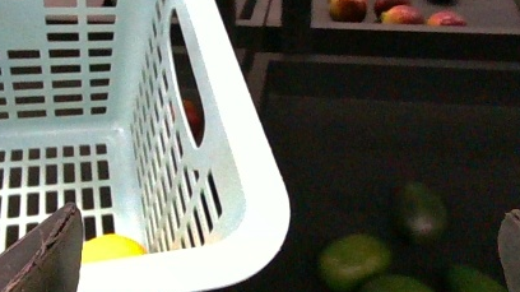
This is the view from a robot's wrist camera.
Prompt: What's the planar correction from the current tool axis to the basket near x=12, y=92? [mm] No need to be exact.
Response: left 206 mm, down 127 mm

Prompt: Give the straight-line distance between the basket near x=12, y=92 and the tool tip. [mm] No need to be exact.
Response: 383 mm

